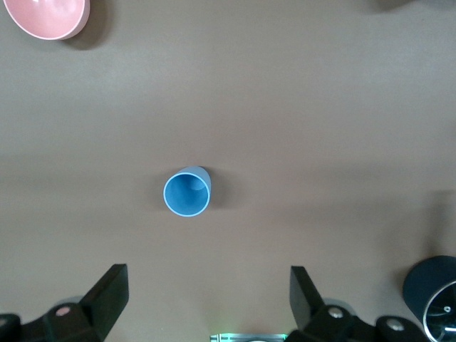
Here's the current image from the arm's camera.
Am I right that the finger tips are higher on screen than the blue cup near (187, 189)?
no
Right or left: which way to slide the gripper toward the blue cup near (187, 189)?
left
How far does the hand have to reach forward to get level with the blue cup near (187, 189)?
around 38.9 cm
